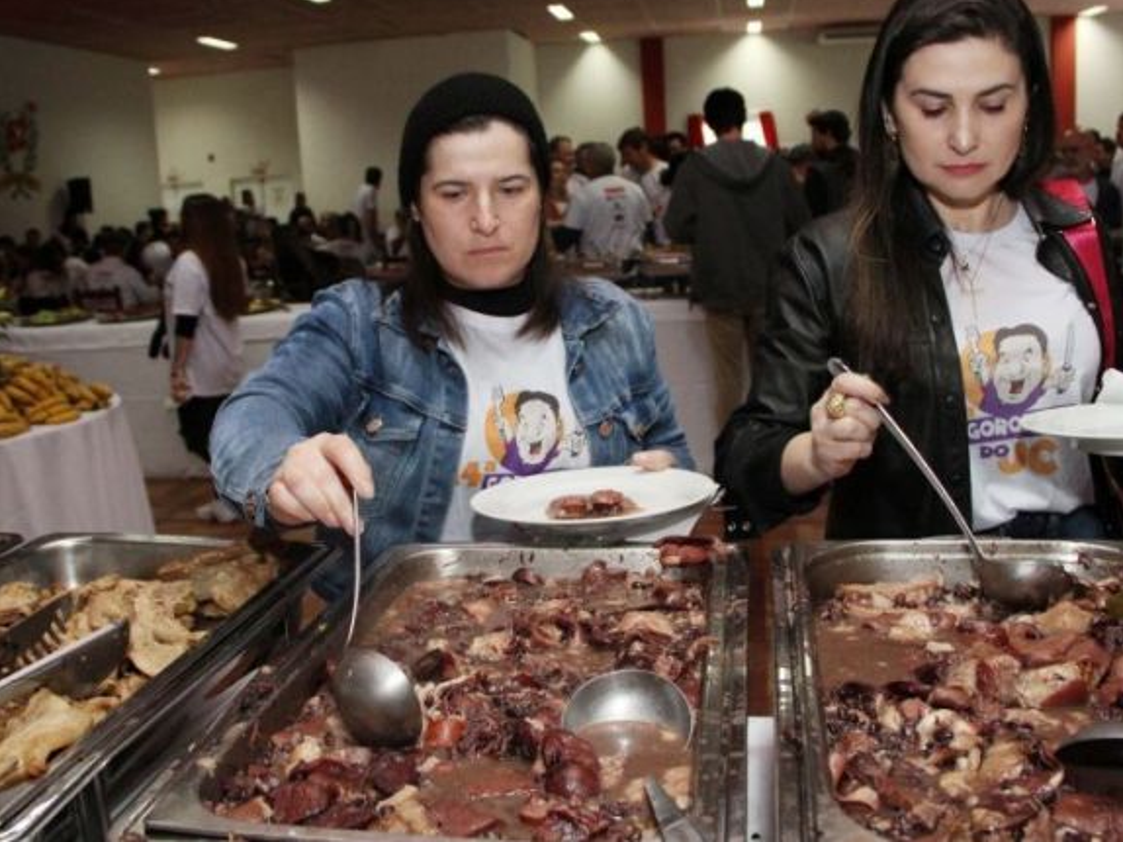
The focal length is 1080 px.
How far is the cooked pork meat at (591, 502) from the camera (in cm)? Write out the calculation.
Edges: (546, 513), (635, 503)
True size ≈ 12.9 cm
Size in pixels = √((635 - 546)² + (513 - 503)²) = 90 px
Depth = focal length × true size / size in pixels = 1080 × 12.9 / 90 = 154.8 cm
